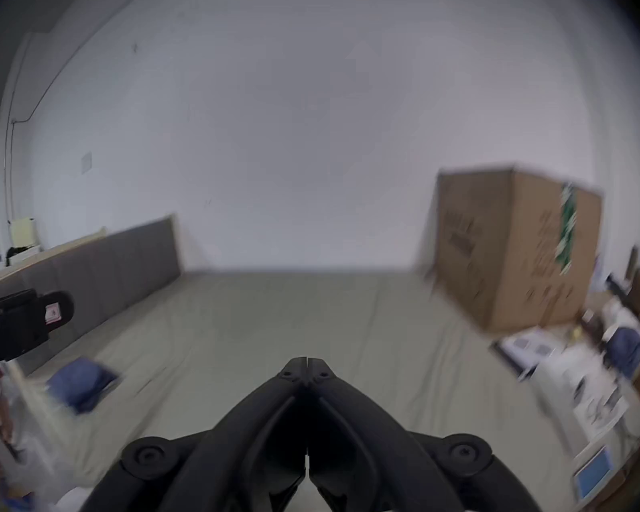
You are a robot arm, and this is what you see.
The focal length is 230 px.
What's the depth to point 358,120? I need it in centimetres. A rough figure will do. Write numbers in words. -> Ninety-nine centimetres
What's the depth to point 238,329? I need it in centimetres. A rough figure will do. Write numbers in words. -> Sixty-nine centimetres
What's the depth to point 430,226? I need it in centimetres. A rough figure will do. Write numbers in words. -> One hundred ten centimetres
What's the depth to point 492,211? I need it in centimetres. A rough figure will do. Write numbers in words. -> Fifty-seven centimetres
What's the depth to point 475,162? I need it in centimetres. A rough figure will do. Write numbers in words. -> Ninety-six centimetres
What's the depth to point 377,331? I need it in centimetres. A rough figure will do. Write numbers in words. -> Sixty-seven centimetres
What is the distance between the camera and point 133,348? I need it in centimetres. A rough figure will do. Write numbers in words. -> Fifty-four centimetres
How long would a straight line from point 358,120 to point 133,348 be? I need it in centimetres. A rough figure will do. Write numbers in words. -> One hundred thirty-four centimetres
